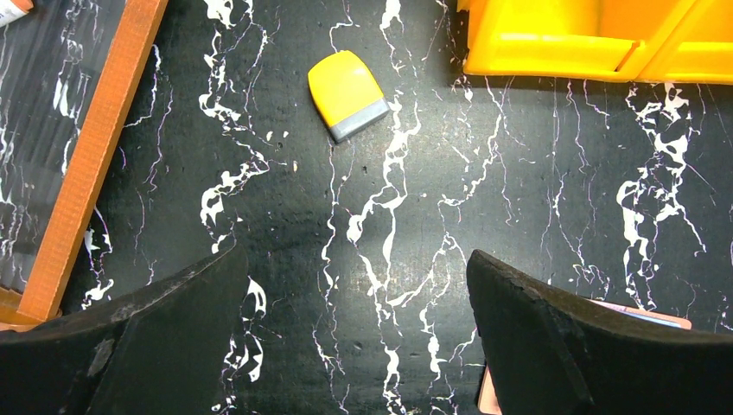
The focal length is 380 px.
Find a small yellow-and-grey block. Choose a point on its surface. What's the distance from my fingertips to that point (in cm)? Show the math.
Where the fingertips would meet: at (353, 255), depth ≈ 14.9 cm
Small yellow-and-grey block: at (348, 95), depth ≈ 25.2 cm
Ahead = object depth - fingertip depth = 25.2 - 14.9 = 10.3 cm
Right of the fingertips ≈ -0.5 cm
Down from the fingertips ≈ -9.6 cm
Total distance = sqrt(ahead^2 + right^2 + down^2) = sqrt(10.3^2 + (-0.5)^2 + (-9.6)^2) = 14.1 cm
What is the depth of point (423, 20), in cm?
27.3
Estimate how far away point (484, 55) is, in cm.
23.9
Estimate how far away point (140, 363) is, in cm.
7.9
